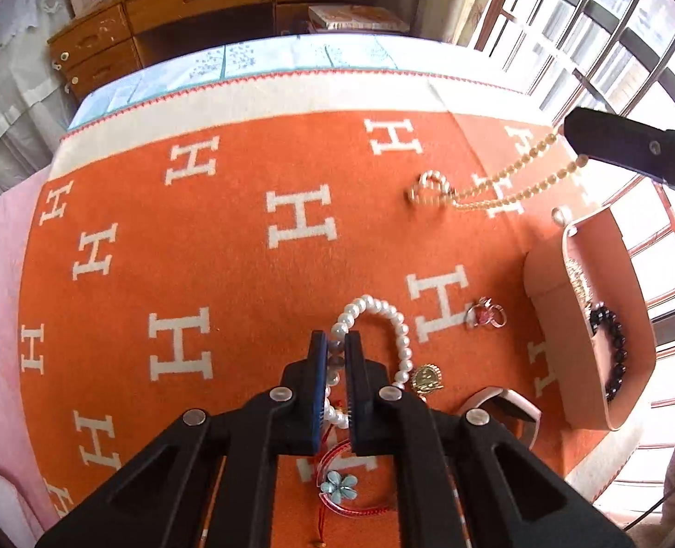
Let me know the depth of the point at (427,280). 0.178m.
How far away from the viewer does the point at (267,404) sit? 0.073m.
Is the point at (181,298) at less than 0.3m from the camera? Yep.
